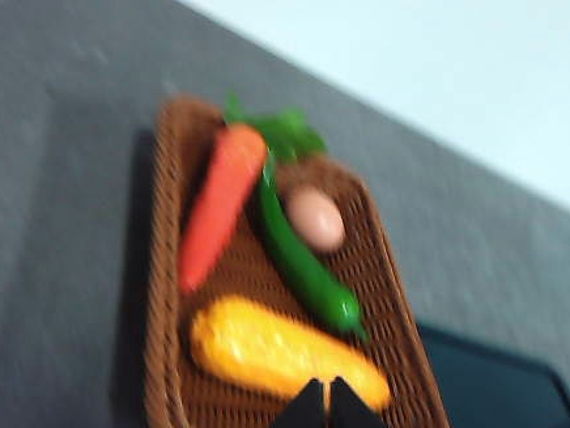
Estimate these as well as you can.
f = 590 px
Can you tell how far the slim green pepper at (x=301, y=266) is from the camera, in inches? ~17 in
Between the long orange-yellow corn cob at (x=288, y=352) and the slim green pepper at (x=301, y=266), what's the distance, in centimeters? ~10 cm
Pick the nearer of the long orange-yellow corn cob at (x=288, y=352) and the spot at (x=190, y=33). the long orange-yellow corn cob at (x=288, y=352)
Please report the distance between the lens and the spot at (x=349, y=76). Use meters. ~0.82 m
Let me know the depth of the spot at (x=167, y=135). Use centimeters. ~41 cm
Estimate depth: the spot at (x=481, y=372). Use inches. ~21 in
